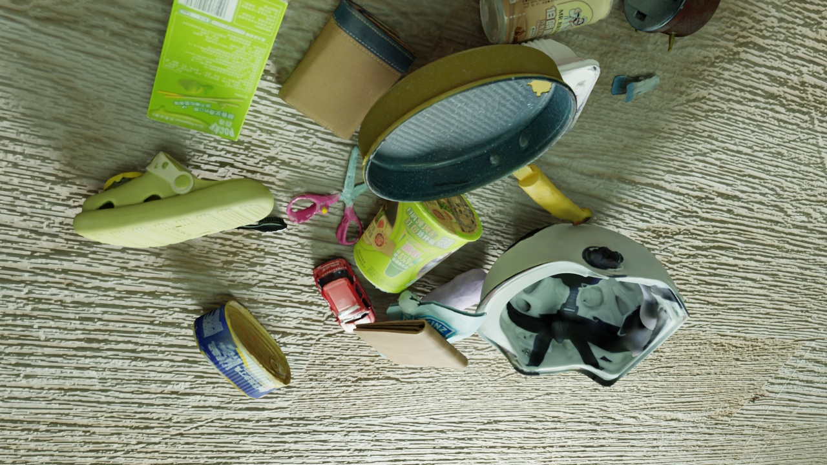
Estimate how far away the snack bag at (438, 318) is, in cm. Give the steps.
Endpoints: (390, 304), (477, 330)
True size ≈ 11.6 cm
Apparent size = √((477 − 390)² + (330 − 304)²) = 91 px
Focal length ≈ 590 px
Depth = focal length × true size ÷ apparent size = 590 × 11.6 ÷ 91 = 75.2 cm
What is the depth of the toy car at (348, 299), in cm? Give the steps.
Endpoints: (325, 261), (360, 324)
True size ≈ 9.0 cm
Apparent size = √((360 − 325)² + (324 − 261)²) = 72 px
Depth = focal length × true size ÷ apparent size = 590 × 9.0 ÷ 72 = 73.8 cm
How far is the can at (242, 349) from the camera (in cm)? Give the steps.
Endpoints: (206, 312), (278, 388)
True size ≈ 12.9 cm
Apparent size = √((278 − 206)² + (388 − 312)²) = 105 px
Depth = focal length × true size ÷ apparent size = 590 × 12.9 ÷ 105 = 72.5 cm
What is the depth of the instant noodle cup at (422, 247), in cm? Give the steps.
Endpoints: (359, 270), (465, 197)
True size ≈ 14.7 cm
Apparent size = √((465 − 359)² + (270 − 197)²) = 129 px
Depth = focal length × true size ÷ apparent size = 590 × 14.7 ÷ 129 = 67.2 cm
